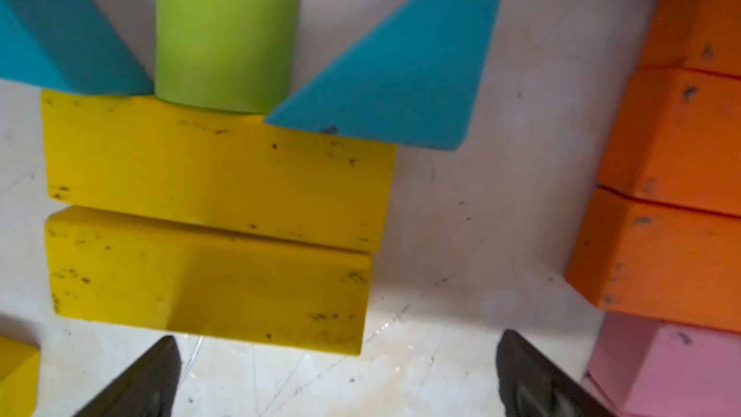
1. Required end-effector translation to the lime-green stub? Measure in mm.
Move the gripper 26 mm left, 81 mm up and 18 mm forward.
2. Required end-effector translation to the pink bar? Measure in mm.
Move the gripper 101 mm right, 2 mm down and 5 mm back.
